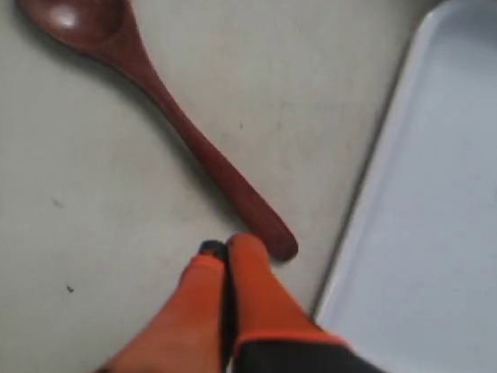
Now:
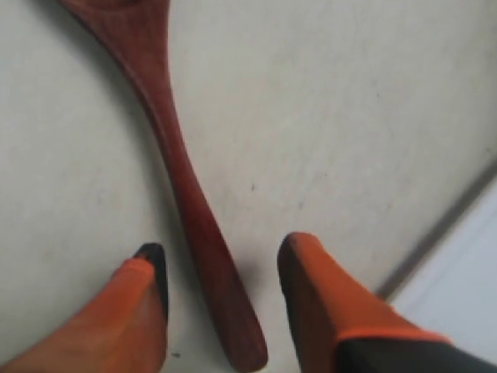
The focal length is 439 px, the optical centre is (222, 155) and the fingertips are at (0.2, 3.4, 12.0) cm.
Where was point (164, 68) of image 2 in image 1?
[148, 63]
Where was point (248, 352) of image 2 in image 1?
[279, 240]
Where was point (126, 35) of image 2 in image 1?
[117, 53]
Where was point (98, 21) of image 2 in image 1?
[98, 51]
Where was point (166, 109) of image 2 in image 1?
[159, 90]
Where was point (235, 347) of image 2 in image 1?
[268, 240]
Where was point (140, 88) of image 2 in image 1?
[138, 83]
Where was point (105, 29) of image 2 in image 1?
[104, 54]
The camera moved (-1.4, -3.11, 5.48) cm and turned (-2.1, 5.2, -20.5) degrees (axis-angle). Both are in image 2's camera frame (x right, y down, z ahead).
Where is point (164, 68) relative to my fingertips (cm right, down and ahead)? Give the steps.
Match in image 1: (148, 63)
Lens distortion: small
Corrected for the turn = (148, 63) rotated by (2.1, -5.2, 20.5) degrees = (147, 17)
Disparity in y = 17 − 68 = -51 px
Pixels from centre = 17 − 155 = -138 px
Depth = (focal length × move down − pixels from centre × move ahead) ÷ disparity = (439 × (-3.11) − (-138) × 5.48) ÷ (-51) = (-1365.29 − (-756.24)) ÷ (-51) = -609.05 ÷ (-51) = 11.9 cm
Right of the camera = (x − centre x) × depth ÷ focal length = (164 − 222) × 11.9 ÷ 439 = -1.6 cm
Down from the camera = (y − centre y) × depth ÷ focal length = (68 − 155) × 11.9 ÷ 439 = -2.4 cm
Offset = (right, down, depth) − fingertips = (-1.6, -2.4, 11.9) − (0.2, 3.4, 12.0) = (-1.8, -5.8, -0.1) cm
If I closed now, would that point be between the fingertips? no
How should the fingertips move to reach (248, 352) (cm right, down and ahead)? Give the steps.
Match in image 1: (279, 240)
Lens distortion: small
Corrected for the turn = (279, 240) rotated by (2.1, -5.2, 20.5) degrees = (209, 231)
Disparity in y = 231 − 352 = -121 px
Pixels from centre = 231 − 155 = 76 px
Depth = (focal length × move down − pixels from centre × move ahead) ÷ disparity = (439 × (-3.11) − 76 × 5.48) ÷ (-121) = (-1365.29 − 416.48) ÷ (-121) = -1781.77 ÷ (-121) = 14.7 cm
Right of the camera = (x − centre x) × depth ÷ focal length = (248 − 222) × 14.7 ÷ 439 = 0.9 cm
Down from the camera = (y − centre y) × depth ÷ focal length = (352 − 155) × 14.7 ÷ 439 = 6.6 cm
Offset = (right, down, depth) − fingertips = (0.9, 6.6, 14.7) − (0.2, 3.4, 12.0) = (0.7, 3.2, 2.7) cm
If I closed now, would that point be between the fingertips? no
